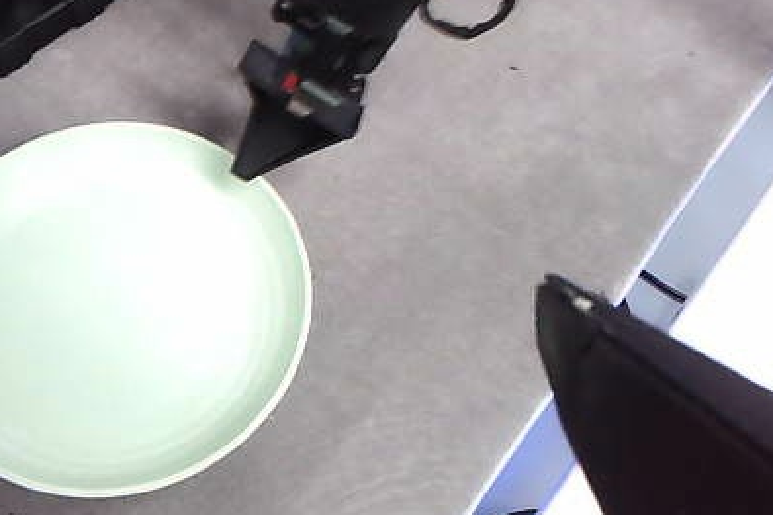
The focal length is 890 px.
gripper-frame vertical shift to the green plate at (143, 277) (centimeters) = 16.5 down
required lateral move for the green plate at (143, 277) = left
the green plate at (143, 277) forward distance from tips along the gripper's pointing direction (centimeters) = 29.8
